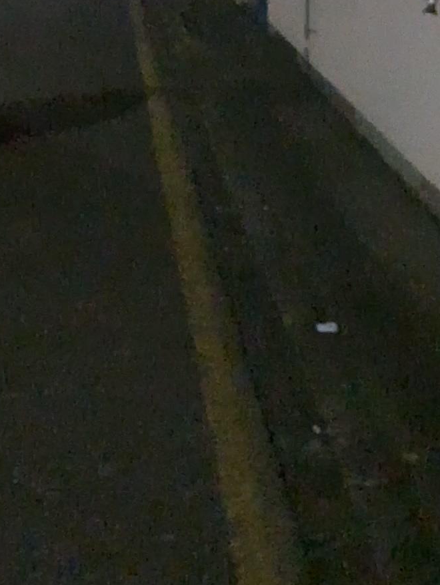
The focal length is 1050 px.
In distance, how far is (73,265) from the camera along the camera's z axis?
367 centimetres

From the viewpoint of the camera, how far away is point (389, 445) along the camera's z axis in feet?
8.48

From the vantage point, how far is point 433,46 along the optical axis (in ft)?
12.4

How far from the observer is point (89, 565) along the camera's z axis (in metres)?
2.22

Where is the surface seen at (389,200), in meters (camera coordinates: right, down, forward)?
(0.67, -0.36, 4.16)

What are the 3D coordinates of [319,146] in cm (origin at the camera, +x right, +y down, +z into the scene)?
(46, -68, 487)

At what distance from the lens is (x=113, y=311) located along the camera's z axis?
11.0 feet

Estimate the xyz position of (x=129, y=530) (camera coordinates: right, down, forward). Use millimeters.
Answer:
(-193, 503, 2322)

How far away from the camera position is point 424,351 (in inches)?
119

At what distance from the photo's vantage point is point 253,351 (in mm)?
3118

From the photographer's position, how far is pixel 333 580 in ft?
7.15

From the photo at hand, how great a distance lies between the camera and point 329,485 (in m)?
2.48
